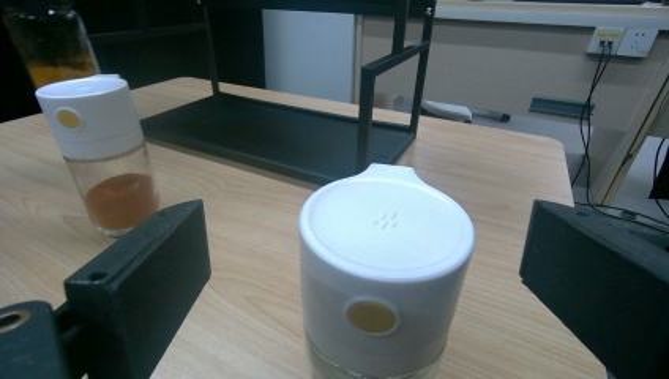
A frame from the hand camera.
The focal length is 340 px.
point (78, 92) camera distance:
27 centimetres
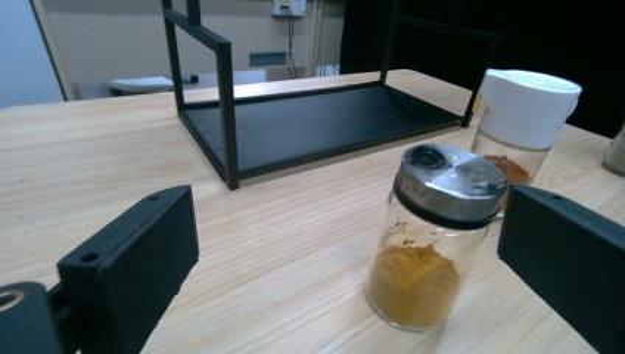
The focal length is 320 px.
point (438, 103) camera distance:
68 centimetres
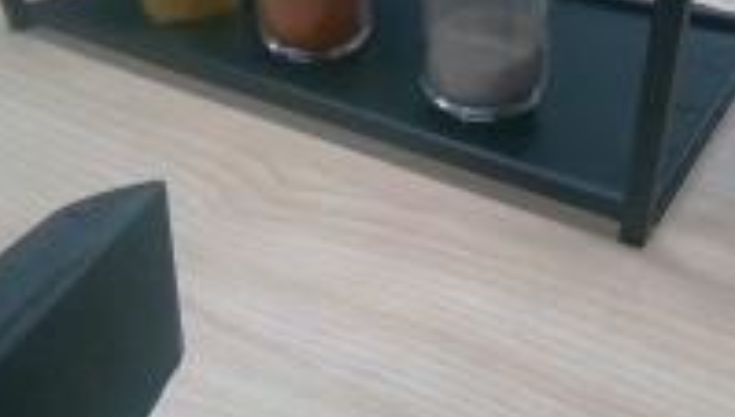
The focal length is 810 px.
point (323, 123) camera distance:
44 centimetres
